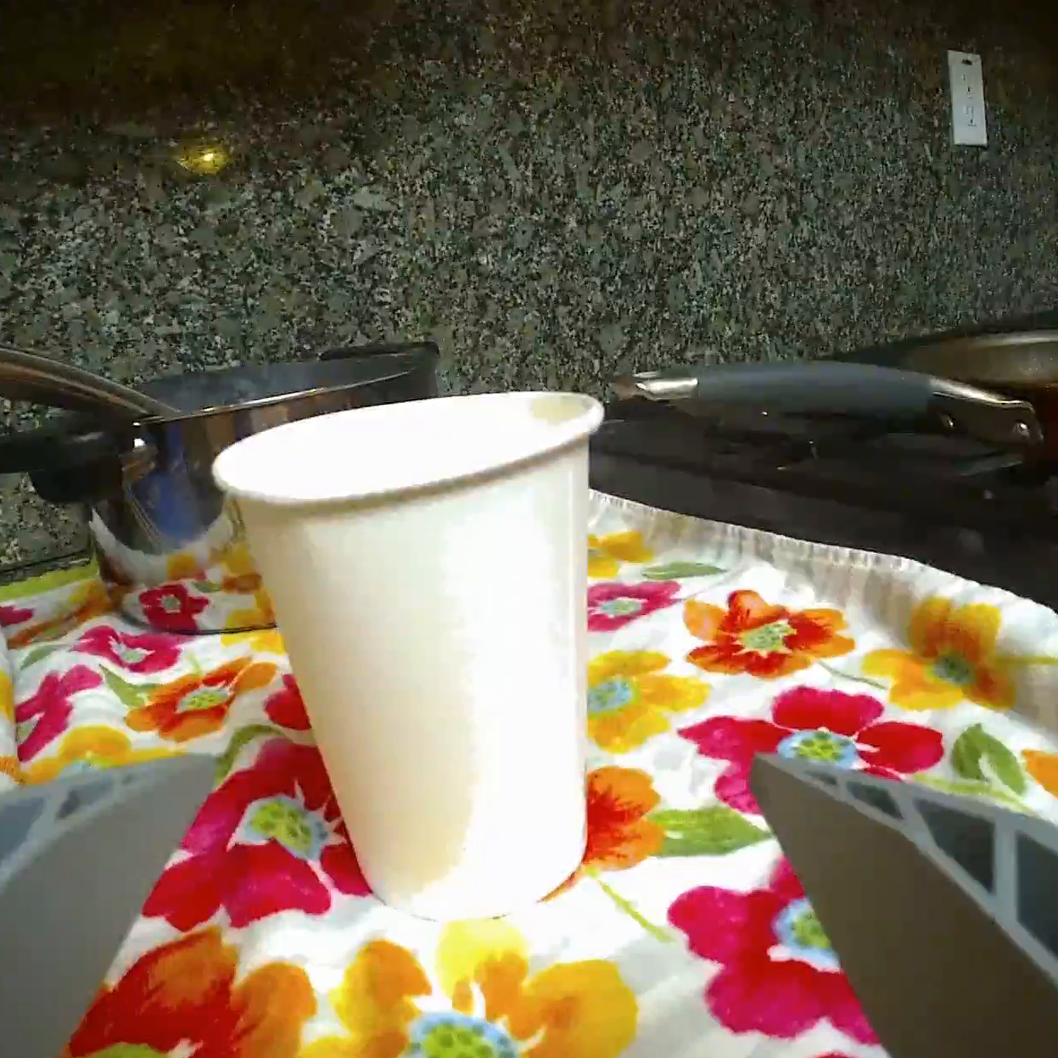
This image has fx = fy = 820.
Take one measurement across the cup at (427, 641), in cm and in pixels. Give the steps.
True size ≈ 12.5 cm
Edge pixels: (403, 403), (455, 918)
Size in pixels = sqrt((455 - 403)^2 + (918 - 403)^2) = 518 px
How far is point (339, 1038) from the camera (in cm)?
15.4
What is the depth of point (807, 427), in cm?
49.5
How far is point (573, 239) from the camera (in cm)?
70.9
